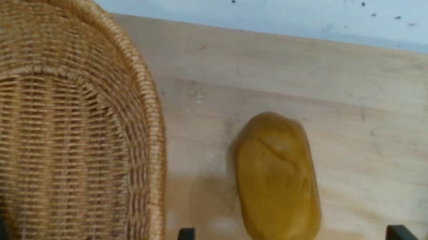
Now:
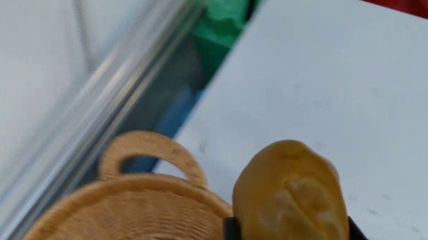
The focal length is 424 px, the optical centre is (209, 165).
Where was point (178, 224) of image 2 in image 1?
[45, 51]
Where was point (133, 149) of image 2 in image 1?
out of view
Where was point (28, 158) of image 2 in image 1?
out of view
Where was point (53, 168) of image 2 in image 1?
out of view
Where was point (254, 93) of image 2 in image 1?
out of view
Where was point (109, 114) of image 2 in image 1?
out of view
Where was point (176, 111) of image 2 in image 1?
out of view
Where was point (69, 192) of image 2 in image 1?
out of view
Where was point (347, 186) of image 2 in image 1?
out of view
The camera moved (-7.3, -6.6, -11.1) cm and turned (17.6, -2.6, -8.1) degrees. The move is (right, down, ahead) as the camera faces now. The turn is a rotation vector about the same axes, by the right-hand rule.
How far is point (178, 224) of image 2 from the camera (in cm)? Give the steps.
Match in image 1: (45, 51)
Lens distortion: small
Corrected for the turn = (45, 51) rotated by (-17.6, 2.6, 8.1) degrees = (81, 165)
Shift in x = 81 - 178 = -97 px
Pixels from centre = 81 - 209 = -128 px
Depth = (focal length · move right - pixels from centre · move ahead) / shift = (424 · (-7.3) - (-128) · (-11.1)) / (-97) = (-3095.2 - 1420.8) / (-97) = -4516 / (-97) = 46.6 cm
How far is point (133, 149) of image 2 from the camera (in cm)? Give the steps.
Match in image 1: out of view, so can't triangulate
Depth by eye ≈ 41.2 cm
